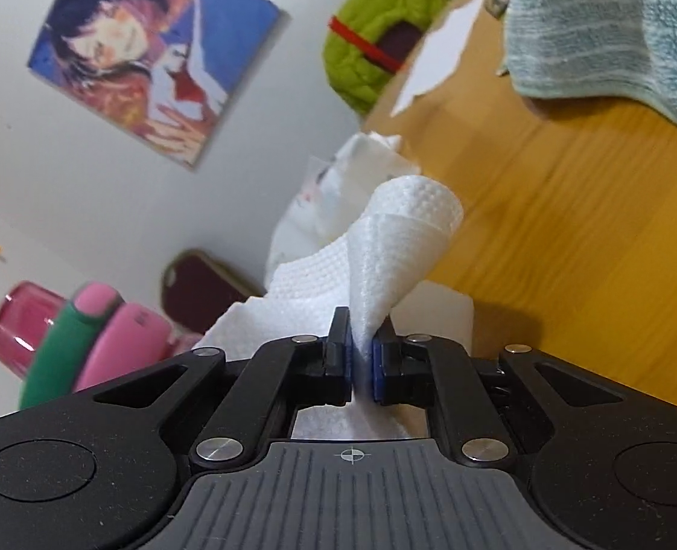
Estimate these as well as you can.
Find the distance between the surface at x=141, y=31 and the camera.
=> 139.5 centimeters
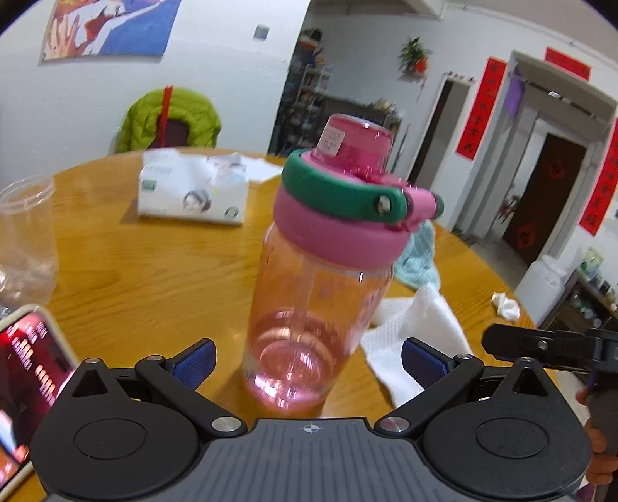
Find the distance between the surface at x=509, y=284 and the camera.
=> 260.4 centimeters
